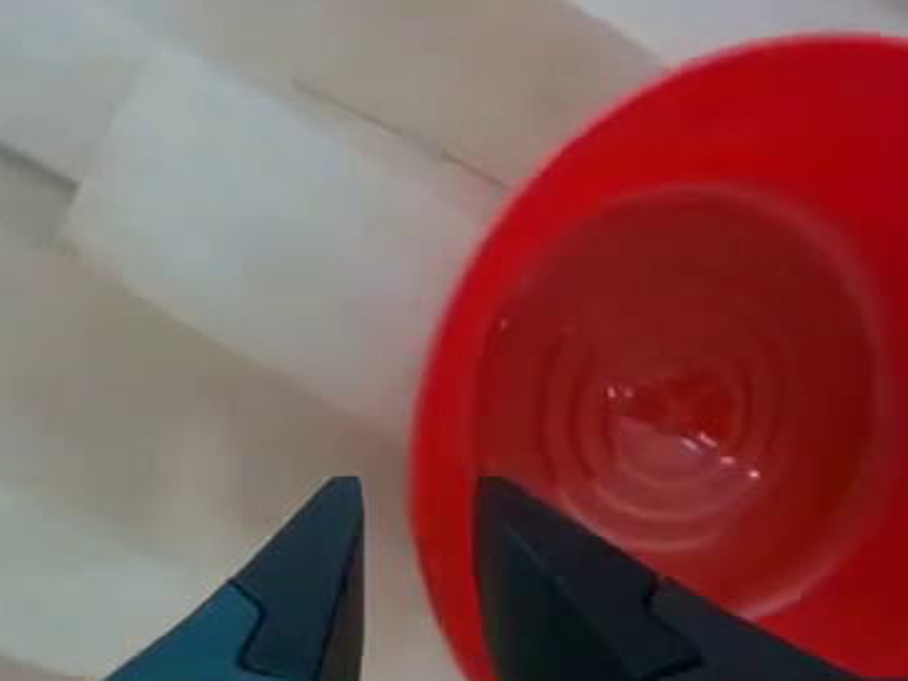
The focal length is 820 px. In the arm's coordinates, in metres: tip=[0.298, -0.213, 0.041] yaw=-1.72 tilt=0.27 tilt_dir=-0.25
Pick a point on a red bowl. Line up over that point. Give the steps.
Red bowl: pixel (796, 347)
Spot straight below the gripper: (416, 477)
Gap right in the image: about 0.078 m
Gap up in the image: about 0.022 m
Image right, in the arm's axes = (cos(yaw), sin(yaw)) = (cos(-1.72), sin(-1.72)) = (-0.149, -0.989)
Image up, in the arm's axes = (-sin(yaw), cos(yaw)) = (0.989, -0.149)
Move = gap right * image right + gap up * image up = 0.078 * (-0.149, -0.989) + 0.022 * (0.989, -0.149) = (0.010, -0.080) m
Target = tip + move = (0.298, -0.213) + (0.010, -0.080) = (0.308, -0.293) m
Distance to move = sqrt(0.010^2 + (-0.080)^2) = 0.081 m
Lined up before the move (within 0.02 m)? 0.081 >= 0.02, so no
